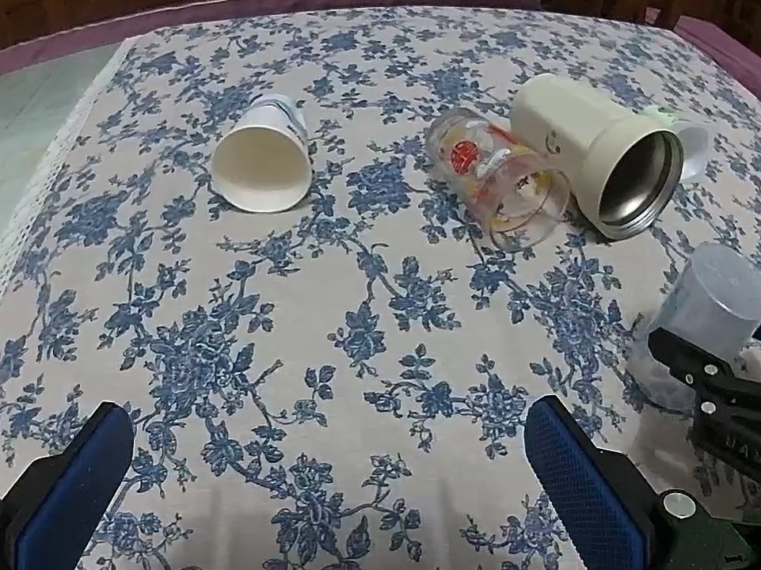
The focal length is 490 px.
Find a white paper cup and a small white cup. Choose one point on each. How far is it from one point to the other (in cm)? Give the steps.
White paper cup: at (261, 169), depth: about 33.2 cm
Small white cup: at (697, 144), depth: about 33.7 cm
Offset in the image plane: about 38.1 cm
Depth offset = 33.7 - 33.2 = 0.5 cm
Straight-line distance = sqrt(offset in the image plane^2 + depth offset^2) = sqrt(38.1^2 + 0.5^2) = 38.1 cm
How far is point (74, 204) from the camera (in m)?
0.37
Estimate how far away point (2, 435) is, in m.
0.23
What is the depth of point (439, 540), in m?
0.19
